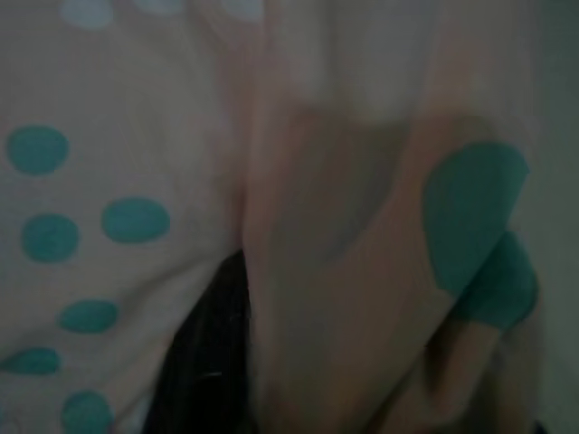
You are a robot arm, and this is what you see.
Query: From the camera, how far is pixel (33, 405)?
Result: 8.8 centimeters
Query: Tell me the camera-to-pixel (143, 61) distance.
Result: 8.7 centimeters
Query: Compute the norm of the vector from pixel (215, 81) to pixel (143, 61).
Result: 1.7 centimeters
